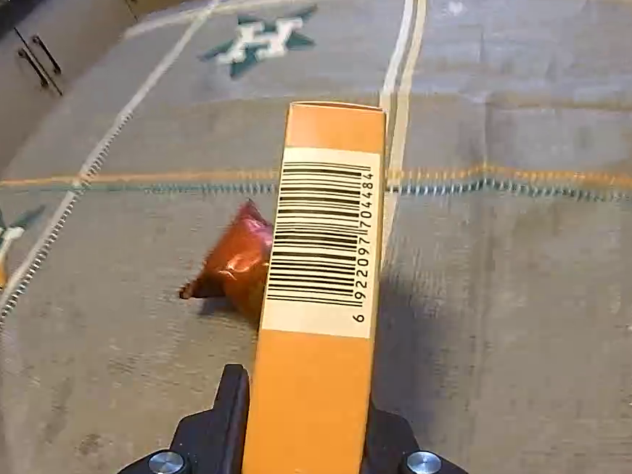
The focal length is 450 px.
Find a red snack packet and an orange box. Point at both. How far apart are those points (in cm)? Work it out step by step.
Red snack packet: at (232, 273), depth ≈ 16.2 cm
Orange box: at (317, 329), depth ≈ 8.8 cm
Gap across the image ≈ 2.8 cm
Depth gap = 16.2 - 8.8 = 7.4 cm
Straight-line distance = √(gap across the image² + depth gap²) = √(2.8² + 7.4²) = 7.9 cm
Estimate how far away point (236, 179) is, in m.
0.236
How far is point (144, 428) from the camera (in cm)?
16.8
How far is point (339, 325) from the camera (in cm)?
8.7
